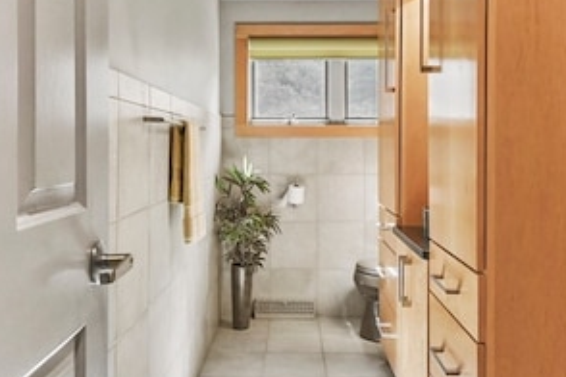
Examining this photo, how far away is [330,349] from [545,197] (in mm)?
2531

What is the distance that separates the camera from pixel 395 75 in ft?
9.83

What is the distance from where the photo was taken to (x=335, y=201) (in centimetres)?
461

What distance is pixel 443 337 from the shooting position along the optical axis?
1.99 m

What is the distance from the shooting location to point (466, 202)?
1.68m

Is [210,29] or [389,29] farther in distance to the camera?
[210,29]

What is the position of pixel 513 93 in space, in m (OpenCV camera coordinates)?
(0.55, -0.23, 1.52)

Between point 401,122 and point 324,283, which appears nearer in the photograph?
point 401,122

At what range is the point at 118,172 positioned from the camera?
70.2 inches

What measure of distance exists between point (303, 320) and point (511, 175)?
317 centimetres

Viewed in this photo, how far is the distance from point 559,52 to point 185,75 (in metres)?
1.88

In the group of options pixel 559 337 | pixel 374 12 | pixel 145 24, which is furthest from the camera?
pixel 374 12

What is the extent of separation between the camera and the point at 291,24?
15.0ft

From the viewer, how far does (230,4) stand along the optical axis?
15.1 ft

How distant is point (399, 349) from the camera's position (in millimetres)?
2914

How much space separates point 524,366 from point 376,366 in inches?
81.9

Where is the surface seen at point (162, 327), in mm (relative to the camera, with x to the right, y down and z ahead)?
(-440, 507, 2428)

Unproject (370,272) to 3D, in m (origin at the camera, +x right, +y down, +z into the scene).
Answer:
(0.54, 0.51, 3.99)

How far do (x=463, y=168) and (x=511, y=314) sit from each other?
1.29ft

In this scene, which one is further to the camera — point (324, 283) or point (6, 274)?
point (324, 283)

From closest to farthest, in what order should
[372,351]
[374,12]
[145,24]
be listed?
[145,24] < [372,351] < [374,12]

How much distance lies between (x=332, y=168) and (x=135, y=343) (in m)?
2.82

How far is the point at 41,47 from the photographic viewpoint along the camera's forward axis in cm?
80
